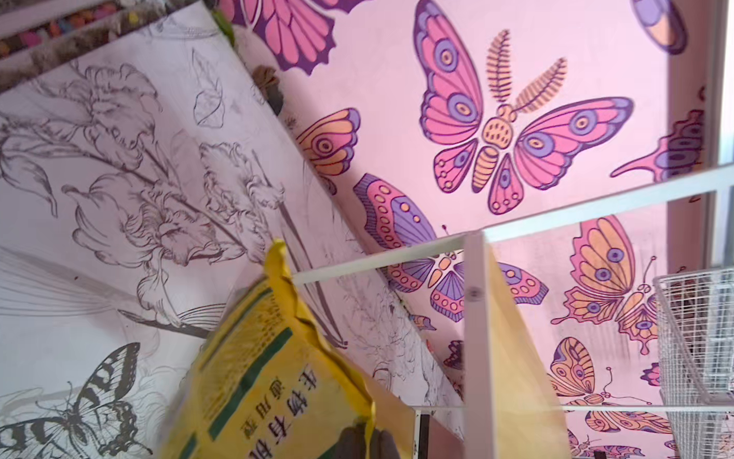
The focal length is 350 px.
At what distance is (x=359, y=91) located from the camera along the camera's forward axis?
37.9cm

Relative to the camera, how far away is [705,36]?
28.9 centimetres

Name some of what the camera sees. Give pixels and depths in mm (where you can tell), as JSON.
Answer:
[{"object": "shelf", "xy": [474, 332], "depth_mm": 150}, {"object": "fertilizer bag", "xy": [242, 409]}]

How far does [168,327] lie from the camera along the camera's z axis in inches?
9.22

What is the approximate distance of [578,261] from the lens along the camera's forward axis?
0.465m

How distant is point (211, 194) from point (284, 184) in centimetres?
9.0

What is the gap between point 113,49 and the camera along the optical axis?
0.248 meters

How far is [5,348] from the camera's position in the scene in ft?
0.547

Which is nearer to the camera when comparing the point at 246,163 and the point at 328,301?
the point at 246,163

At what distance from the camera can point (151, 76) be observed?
0.268 m

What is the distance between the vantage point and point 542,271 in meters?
0.490

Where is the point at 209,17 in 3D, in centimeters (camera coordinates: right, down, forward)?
(-14.4, -18.0, 33.2)

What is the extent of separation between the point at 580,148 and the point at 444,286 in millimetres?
261

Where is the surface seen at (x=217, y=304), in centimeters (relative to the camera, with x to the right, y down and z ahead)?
(-11.6, 5.5, 26.9)

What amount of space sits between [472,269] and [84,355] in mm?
215

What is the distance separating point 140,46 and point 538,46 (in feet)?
1.061

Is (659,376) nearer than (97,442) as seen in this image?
No
